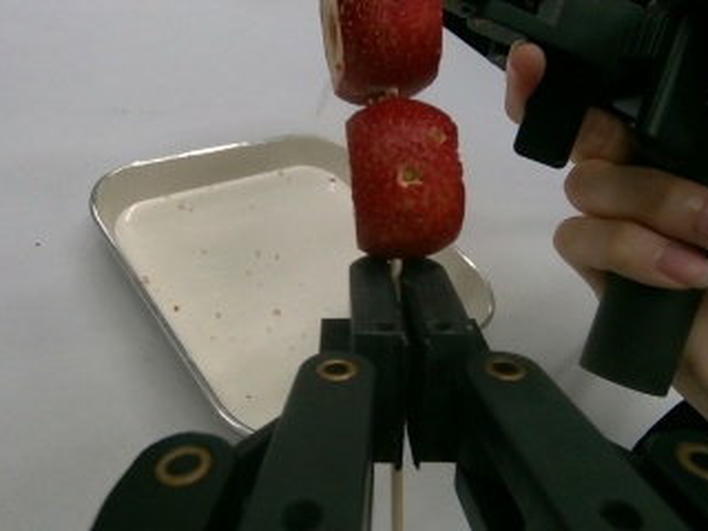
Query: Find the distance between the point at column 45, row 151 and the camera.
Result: 0.230 m
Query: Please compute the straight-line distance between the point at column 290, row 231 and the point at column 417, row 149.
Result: 0.163 m
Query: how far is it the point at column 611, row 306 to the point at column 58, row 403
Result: 0.176 m
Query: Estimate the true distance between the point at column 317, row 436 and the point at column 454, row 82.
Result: 0.467 m
